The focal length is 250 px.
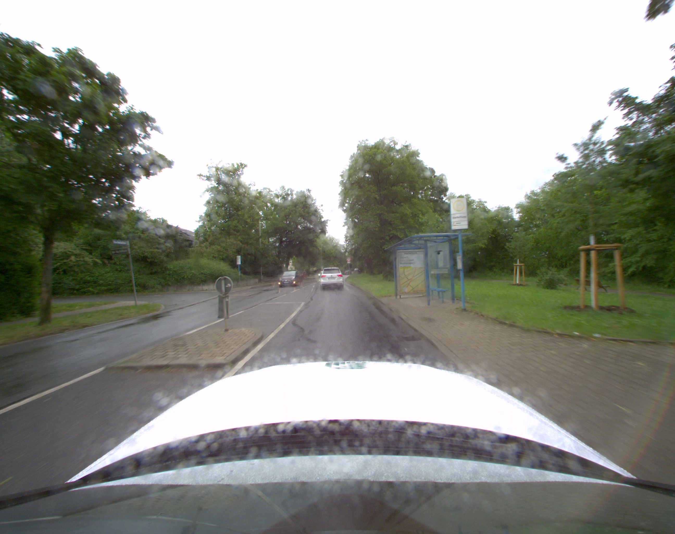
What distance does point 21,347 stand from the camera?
5.47 m

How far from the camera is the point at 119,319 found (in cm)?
853

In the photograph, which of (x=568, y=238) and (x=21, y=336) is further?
(x=568, y=238)

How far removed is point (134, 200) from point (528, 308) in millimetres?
12859

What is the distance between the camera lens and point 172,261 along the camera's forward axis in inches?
932

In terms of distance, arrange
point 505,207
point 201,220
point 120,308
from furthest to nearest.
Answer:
point 505,207 → point 201,220 → point 120,308

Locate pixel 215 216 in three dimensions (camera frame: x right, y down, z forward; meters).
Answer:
(-18.97, -7.23, 37.87)

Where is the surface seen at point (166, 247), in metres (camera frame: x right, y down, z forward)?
(-14.75, -1.45, 21.20)

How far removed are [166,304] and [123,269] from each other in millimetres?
9903

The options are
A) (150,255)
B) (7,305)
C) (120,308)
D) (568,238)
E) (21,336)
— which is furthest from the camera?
(568,238)

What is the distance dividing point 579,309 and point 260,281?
32540 millimetres

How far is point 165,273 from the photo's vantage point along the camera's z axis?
2047 cm

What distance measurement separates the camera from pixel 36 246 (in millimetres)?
9708

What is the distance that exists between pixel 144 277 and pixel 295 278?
12.0 m

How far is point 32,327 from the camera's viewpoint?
6.81 metres

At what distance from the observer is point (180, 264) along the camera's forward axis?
21.5m

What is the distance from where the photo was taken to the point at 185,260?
22107 mm

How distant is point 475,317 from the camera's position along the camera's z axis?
644 cm

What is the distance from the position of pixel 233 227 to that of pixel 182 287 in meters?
11.5

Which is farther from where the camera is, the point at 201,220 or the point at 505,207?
the point at 505,207

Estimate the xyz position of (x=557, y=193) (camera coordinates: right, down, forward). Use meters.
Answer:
(6.08, -2.00, 7.12)

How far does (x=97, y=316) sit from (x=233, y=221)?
92.2 feet
